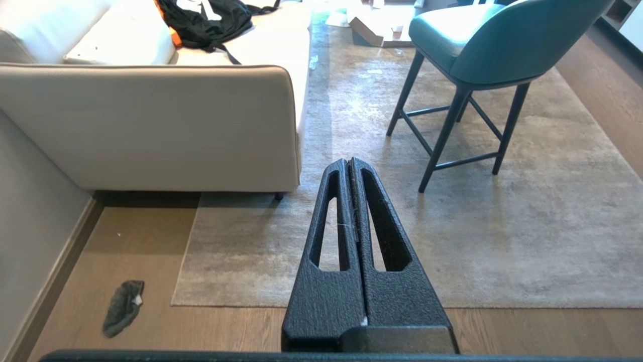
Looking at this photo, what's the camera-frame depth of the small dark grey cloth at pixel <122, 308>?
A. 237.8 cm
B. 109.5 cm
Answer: B
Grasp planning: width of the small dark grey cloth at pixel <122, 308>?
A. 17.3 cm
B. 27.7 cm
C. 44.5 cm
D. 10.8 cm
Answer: D
